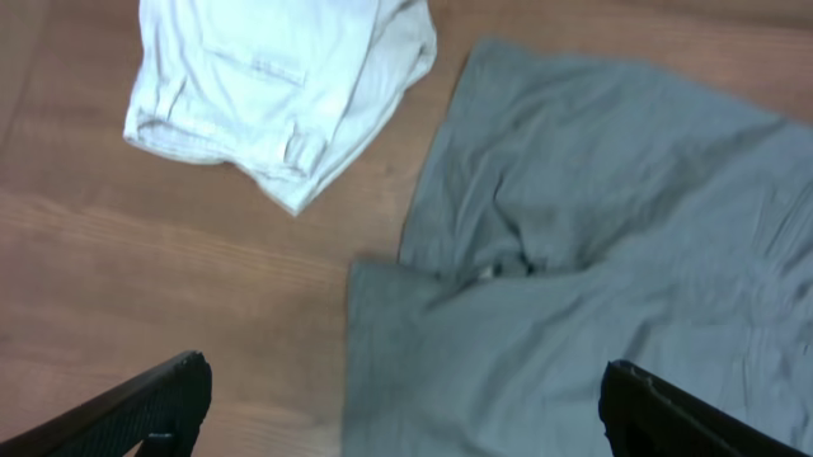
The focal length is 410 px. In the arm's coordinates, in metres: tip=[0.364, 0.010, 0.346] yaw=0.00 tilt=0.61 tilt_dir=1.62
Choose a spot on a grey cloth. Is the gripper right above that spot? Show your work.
Grey cloth: pixel (607, 241)
Going straight down, the gripper lands at: (418, 310)
Offset right in the picture ≈ 0.206 m
Offset up in the picture ≈ 0.074 m
Picture right, in the arm's axes = (cos(yaw), sin(yaw)) = (cos(0.00), sin(0.00)) = (1.000, 0.000)
Picture up, in the arm's axes = (-sin(yaw), cos(yaw)) = (0.000, 1.000)
Move = offset right × picture right + offset up × picture up = 0.206 × (1.000, 0.000) + 0.074 × (0.000, 1.000) = (0.206, 0.074) m
New position = tip + move = (0.364, 0.010) + (0.206, 0.074) = (0.570, 0.084) m
Distance to move = √(0.206² + 0.074²) = 0.219 m
Lined up (within 0.02 m)? 0.219 ≥ 0.02, so no
